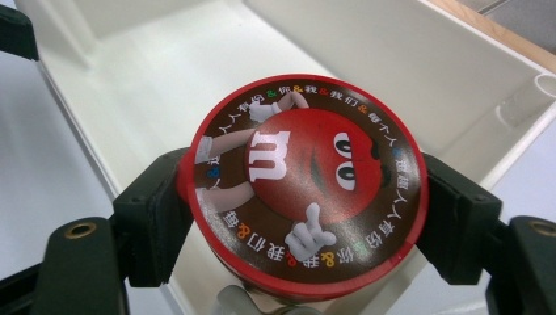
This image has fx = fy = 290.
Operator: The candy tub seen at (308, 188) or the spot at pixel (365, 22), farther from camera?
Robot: The spot at pixel (365, 22)
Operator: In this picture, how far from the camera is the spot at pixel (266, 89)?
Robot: 8.9 centimetres
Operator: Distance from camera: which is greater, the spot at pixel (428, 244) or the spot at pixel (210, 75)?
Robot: The spot at pixel (210, 75)
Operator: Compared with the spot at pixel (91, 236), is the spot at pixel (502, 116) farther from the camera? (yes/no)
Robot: Yes
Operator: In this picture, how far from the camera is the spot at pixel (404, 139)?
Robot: 8.3 centimetres
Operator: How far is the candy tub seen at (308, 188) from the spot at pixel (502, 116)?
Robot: 15.4 centimetres
